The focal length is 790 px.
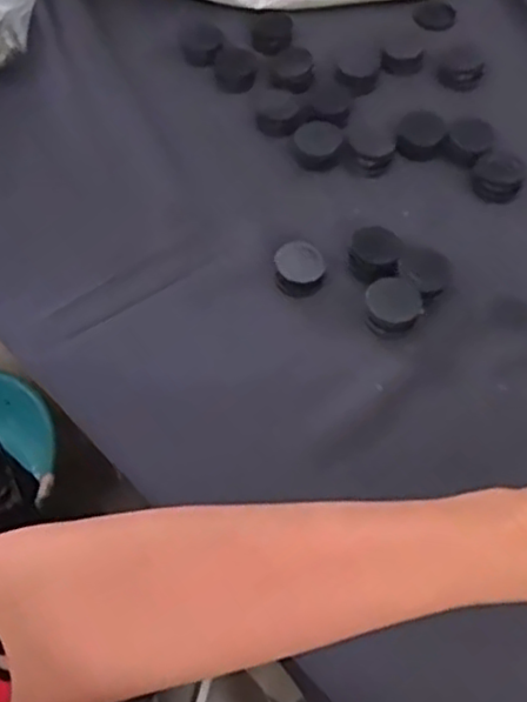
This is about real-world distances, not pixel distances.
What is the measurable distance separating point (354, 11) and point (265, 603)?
53.6cm

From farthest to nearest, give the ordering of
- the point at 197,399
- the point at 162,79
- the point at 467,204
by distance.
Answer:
the point at 162,79, the point at 467,204, the point at 197,399

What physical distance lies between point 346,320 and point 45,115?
0.29m

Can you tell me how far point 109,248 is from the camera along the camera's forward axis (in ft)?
1.70

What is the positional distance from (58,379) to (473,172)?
0.33 metres

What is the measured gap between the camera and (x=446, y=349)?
0.50m

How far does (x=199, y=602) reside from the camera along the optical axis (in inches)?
13.09

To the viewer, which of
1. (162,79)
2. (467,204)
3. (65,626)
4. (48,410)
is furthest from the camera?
(48,410)

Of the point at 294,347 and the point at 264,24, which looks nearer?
the point at 294,347

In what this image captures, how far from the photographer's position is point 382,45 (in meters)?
0.65

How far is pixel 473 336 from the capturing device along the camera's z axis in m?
0.51

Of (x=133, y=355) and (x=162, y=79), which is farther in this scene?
(x=162, y=79)

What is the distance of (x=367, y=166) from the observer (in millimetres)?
575

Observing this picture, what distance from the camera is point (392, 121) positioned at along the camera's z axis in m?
0.59

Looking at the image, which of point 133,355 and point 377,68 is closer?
point 133,355

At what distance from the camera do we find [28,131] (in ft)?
1.93

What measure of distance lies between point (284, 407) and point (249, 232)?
132mm

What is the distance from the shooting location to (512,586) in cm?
34.8

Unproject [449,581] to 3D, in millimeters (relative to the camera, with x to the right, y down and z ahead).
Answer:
(78, 97, 349)

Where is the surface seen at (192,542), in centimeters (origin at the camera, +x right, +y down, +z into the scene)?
(-3.0, 8.0, 33.3)

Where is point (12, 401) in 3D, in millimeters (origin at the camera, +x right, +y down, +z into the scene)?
(-311, 63, 953)

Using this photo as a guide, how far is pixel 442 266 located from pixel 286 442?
15.9 centimetres

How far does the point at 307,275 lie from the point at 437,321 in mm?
85
